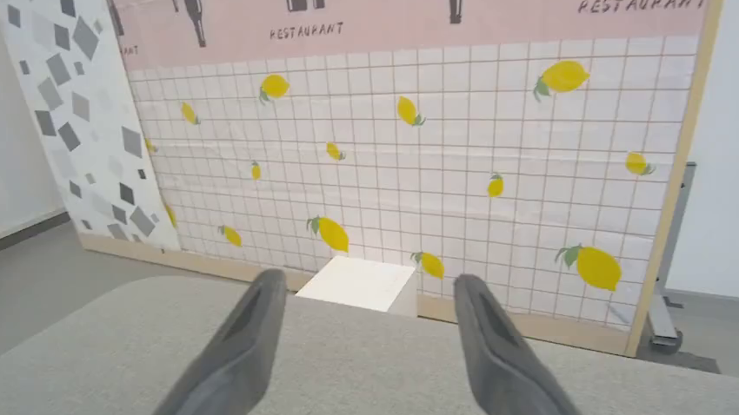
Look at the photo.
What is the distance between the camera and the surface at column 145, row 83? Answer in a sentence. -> The surface at column 145, row 83 sits 103.5 centimetres from the camera.
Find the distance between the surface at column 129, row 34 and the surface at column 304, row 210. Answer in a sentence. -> The Euclidean distance from the surface at column 129, row 34 to the surface at column 304, row 210 measures 57.9 centimetres.
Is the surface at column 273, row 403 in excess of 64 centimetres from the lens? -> no
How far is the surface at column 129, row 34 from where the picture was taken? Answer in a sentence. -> In this image, the depth of the surface at column 129, row 34 is roughly 99.4 centimetres.
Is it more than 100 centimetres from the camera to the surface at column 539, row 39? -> no
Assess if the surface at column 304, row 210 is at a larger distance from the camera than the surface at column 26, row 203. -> no
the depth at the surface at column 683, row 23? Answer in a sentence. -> The surface at column 683, row 23 sits 59.9 centimetres from the camera.
